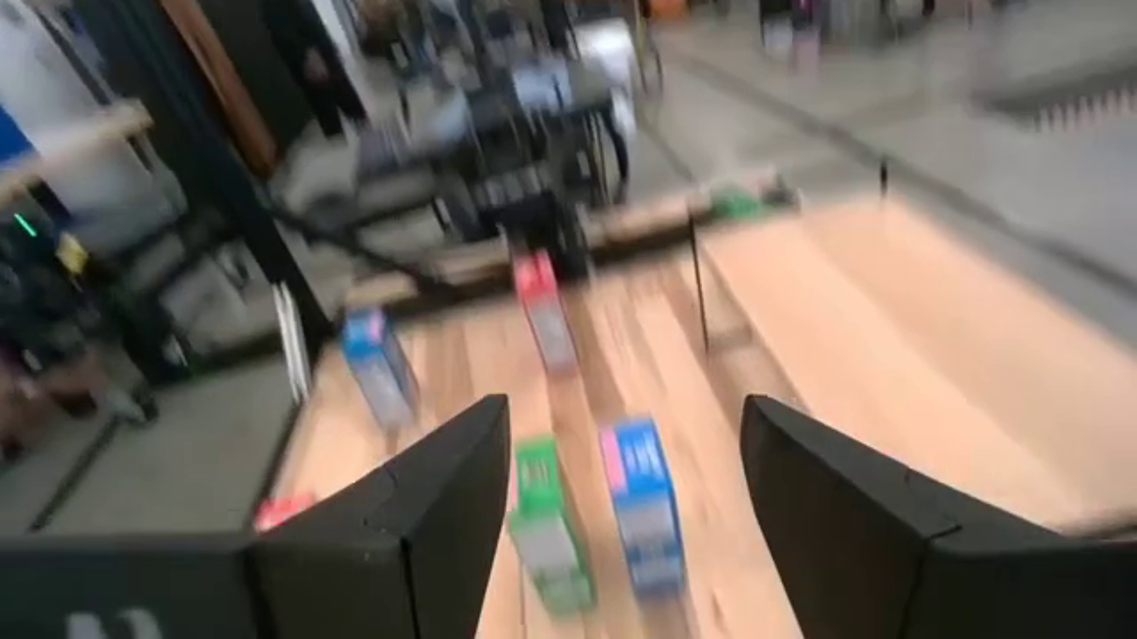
What is the longest measurement of the blue cereal box at x=636, y=473?
A: 28.9 centimetres
B: 13.6 centimetres
B: 13.6 centimetres
Width of the blue cereal box at x=636, y=473 please.
A: 27.0 centimetres
B: 14.3 centimetres
C: 4.0 centimetres
D: 7.6 centimetres
C: 4.0 centimetres
In this picture, how far from the camera is the green box at x=542, y=517?
A: 18.2 centimetres
B: 171.1 centimetres
C: 81.1 centimetres
D: 38.5 centimetres
D: 38.5 centimetres
